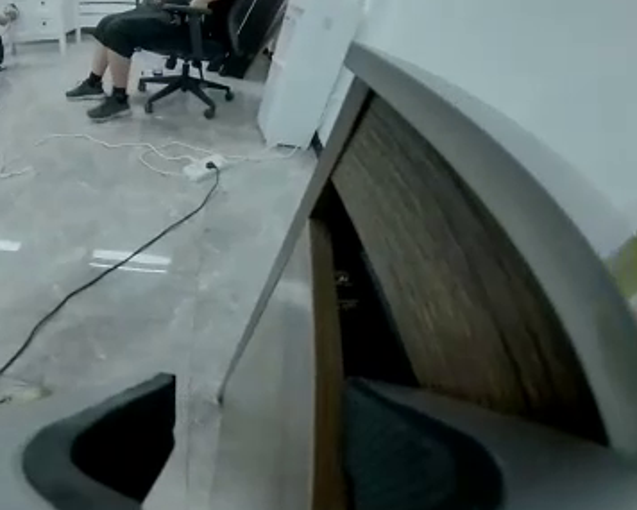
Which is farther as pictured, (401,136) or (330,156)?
(330,156)

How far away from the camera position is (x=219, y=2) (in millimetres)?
983

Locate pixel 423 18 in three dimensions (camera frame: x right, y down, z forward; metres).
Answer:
(0.402, -0.791, 0.744)

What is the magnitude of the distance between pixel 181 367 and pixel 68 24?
3333mm

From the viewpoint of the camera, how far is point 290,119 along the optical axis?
1.37 meters

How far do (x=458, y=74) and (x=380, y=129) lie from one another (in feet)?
2.63

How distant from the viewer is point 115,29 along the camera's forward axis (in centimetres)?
82.0

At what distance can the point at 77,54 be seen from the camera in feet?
4.59

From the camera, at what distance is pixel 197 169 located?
42.63 inches

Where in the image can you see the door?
(263,382)

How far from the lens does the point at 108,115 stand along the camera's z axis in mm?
1056

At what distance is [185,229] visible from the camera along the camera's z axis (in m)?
0.89

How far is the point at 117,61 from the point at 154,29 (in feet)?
0.92

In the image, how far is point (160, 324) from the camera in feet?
2.21

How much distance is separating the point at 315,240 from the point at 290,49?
134.7cm

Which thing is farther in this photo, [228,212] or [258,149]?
[258,149]

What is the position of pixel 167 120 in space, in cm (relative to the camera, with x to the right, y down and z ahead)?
(-81.2, -75.7, 123.5)

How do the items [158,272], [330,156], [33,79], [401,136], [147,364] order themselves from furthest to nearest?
[33,79], [158,272], [147,364], [330,156], [401,136]
